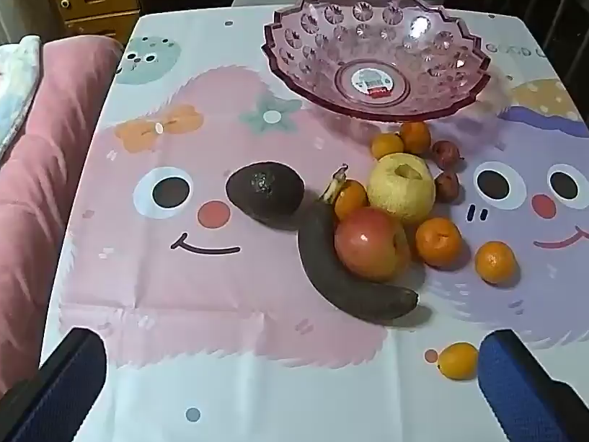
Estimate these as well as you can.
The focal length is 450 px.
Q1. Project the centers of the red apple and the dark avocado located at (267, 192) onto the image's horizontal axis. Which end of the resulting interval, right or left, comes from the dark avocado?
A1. Left

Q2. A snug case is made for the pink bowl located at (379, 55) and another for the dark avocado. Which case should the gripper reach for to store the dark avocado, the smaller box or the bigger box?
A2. The smaller box

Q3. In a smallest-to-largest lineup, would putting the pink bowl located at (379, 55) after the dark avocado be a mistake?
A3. No

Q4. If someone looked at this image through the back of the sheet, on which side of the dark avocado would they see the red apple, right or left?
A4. Left

